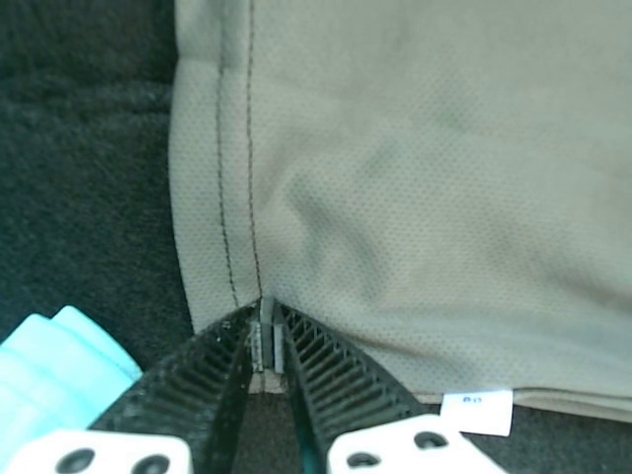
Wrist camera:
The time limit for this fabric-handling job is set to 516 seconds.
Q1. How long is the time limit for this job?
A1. 516 seconds

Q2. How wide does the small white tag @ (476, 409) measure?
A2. 0.6 inches

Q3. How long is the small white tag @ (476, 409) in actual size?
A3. 1.0 inches

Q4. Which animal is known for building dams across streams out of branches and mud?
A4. The beaver

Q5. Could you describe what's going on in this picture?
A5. A gripper with ribbed black fingers and white parts is closed at the edge of a greyish piece of fabric with dark stitching. The fabric lies on a dark, fuzzy-looking surface. Some light blue material is also partly in view.

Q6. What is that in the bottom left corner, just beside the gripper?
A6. It is a piece of light blue, folded-looking material, partly cut off by the edge of the picture.

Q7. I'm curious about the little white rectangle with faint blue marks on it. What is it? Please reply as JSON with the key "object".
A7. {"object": "fabric tag"}

